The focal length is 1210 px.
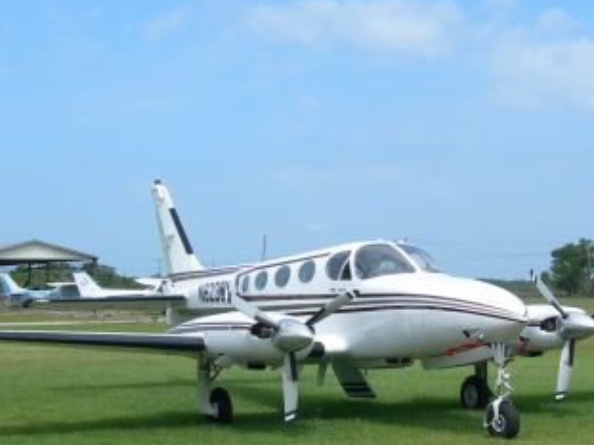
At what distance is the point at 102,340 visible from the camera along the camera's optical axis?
57.1ft

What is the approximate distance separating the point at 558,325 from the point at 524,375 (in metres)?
7.68

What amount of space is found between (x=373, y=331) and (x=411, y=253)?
1.48 metres

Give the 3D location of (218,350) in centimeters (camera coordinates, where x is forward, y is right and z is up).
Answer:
(1779, -115, -188)

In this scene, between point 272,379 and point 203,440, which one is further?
point 272,379

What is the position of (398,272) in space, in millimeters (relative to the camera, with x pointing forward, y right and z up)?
(18244, 1531, -751)

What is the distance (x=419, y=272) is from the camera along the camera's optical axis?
18164 mm

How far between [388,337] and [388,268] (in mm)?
1146

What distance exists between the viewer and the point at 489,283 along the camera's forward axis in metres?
18.0

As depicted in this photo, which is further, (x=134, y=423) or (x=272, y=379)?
(x=272, y=379)

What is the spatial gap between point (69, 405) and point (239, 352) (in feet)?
15.0

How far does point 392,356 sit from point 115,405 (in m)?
5.40

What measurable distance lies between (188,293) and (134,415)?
17.6 ft

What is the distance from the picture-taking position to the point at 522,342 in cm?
1923

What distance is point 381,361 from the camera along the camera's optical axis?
18.4 m

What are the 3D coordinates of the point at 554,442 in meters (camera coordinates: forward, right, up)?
(15.20, 3.29, -2.81)

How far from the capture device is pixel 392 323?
17735 millimetres

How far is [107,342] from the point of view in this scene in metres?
17.4

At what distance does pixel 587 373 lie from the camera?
86.3 feet

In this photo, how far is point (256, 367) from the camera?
18026 mm
